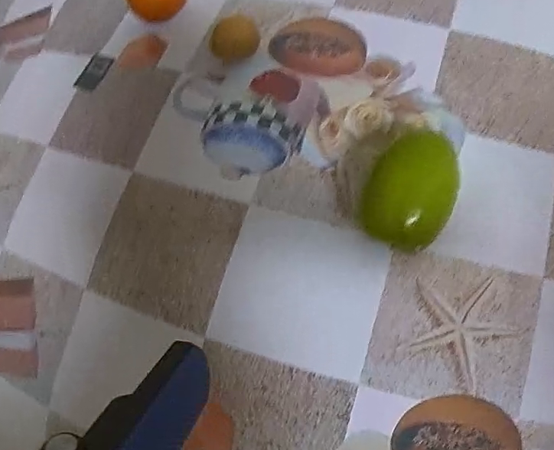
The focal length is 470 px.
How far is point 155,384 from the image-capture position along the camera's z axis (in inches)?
3.75

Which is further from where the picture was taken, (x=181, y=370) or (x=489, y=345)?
(x=489, y=345)

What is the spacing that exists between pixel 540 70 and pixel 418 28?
0.070 meters

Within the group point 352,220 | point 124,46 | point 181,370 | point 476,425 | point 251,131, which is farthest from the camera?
point 124,46

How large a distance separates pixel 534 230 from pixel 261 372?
133 mm

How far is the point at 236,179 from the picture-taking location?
219mm

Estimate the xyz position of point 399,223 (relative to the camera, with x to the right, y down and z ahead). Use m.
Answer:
(0.045, -0.001, 0.168)

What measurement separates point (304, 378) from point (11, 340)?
154 millimetres

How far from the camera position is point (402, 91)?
219 mm

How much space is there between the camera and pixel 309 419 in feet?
0.580

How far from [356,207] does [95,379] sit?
144mm

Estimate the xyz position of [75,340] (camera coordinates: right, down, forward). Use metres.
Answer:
(-0.099, 0.054, 0.206)

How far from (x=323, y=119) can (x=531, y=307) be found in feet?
0.424

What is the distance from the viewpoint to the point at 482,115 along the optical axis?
0.678 feet

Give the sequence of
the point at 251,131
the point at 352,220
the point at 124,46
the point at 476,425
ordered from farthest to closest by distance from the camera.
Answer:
the point at 124,46 > the point at 251,131 > the point at 352,220 > the point at 476,425

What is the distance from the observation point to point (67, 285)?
21.7 centimetres

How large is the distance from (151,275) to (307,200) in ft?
0.262

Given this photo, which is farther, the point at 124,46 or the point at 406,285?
the point at 124,46

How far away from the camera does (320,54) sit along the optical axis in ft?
0.772

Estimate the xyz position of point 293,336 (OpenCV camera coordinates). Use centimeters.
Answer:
(0.6, 4.5, 18.9)

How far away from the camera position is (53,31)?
28.5 centimetres

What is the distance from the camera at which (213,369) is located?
19.1 centimetres

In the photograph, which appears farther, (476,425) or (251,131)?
(251,131)
